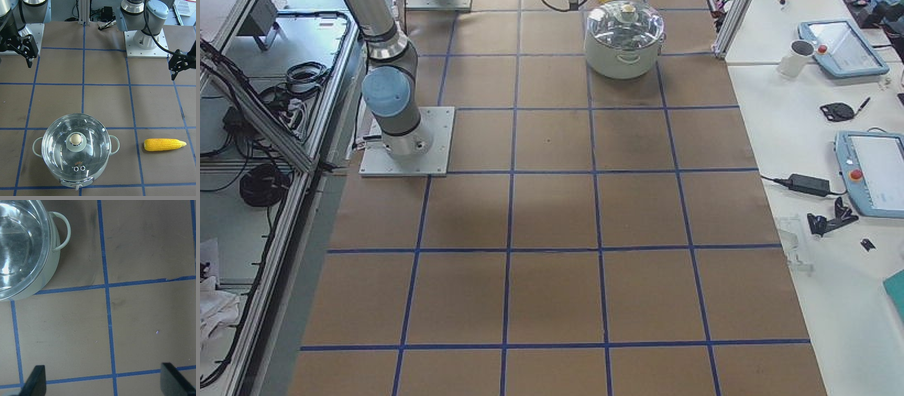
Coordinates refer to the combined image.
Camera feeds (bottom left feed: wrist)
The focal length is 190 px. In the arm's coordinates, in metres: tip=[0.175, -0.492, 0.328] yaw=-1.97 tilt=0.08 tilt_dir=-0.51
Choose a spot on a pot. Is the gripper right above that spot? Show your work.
Pot: at (48, 269)
Where the gripper would land: (91, 319)
Offset right in the picture ≈ -0.088 m
Offset up in the picture ≈ 0.116 m
Picture right, in the arm's axes = (cos(yaw), sin(yaw)) = (cos(-1.97), sin(-1.97)) = (-0.389, -0.921)
Picture up, in the arm's axes = (-sin(yaw), cos(yaw)) = (0.921, -0.389)
Move = offset right × picture right + offset up × picture up = -0.088 × (-0.389, -0.921) + 0.116 × (0.921, -0.389) = (0.141, 0.036) m
New position = tip + move = (0.175, -0.492) + (0.141, 0.036) = (0.316, -0.456) m
Length of the move = √(0.141² + 0.036²) = 0.146 m
Lined up (within 0.02 m)? 0.146 ≥ 0.02, so no
